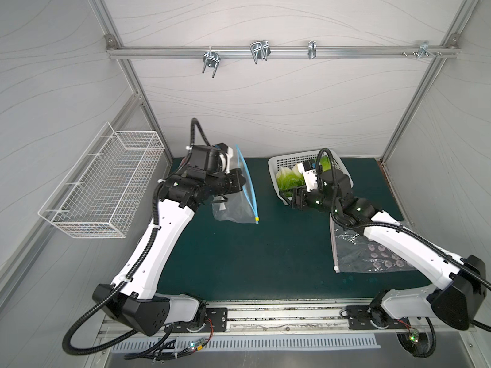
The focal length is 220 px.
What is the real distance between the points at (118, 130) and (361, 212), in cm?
82.8
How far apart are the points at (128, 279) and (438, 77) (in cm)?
119.0
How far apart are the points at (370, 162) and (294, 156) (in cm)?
44.6
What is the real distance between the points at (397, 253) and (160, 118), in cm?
108.4
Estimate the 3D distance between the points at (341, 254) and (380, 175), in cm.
52.9
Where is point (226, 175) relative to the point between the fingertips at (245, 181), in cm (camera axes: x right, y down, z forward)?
-4.0, -1.8, -9.9
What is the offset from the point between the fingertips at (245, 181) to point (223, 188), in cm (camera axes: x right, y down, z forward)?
-4.4, 1.7, -12.8
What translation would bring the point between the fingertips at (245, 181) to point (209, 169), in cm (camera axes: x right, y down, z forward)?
-6.4, -3.0, -18.6
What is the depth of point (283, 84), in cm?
93.5
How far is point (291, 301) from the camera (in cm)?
81.8
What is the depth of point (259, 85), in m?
0.94
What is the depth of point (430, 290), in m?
0.51
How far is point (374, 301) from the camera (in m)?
0.68
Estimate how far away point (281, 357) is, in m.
0.70
